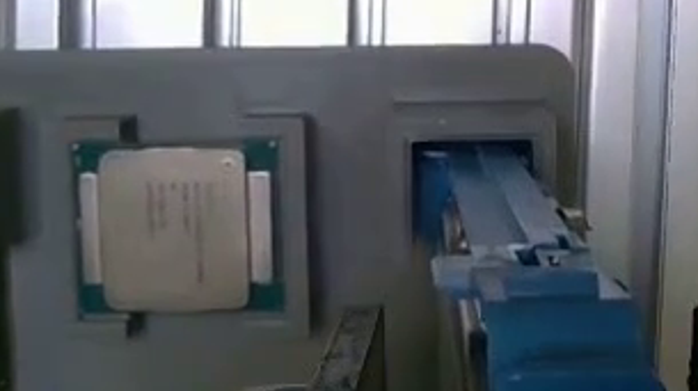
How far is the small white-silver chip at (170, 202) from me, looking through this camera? 23 cm or so.
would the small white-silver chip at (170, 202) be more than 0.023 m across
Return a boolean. True
